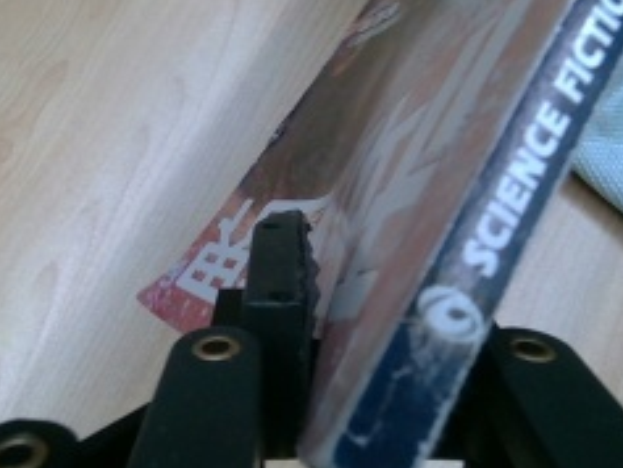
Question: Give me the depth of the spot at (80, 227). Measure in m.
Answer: 0.28 meters.

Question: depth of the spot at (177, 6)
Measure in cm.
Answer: 31 centimeters.

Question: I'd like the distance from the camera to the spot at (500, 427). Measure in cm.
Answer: 7 centimeters.

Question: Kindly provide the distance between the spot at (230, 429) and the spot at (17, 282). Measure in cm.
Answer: 24 centimeters.

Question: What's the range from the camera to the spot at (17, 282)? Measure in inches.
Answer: 10 inches.

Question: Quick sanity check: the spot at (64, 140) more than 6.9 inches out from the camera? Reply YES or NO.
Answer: YES.

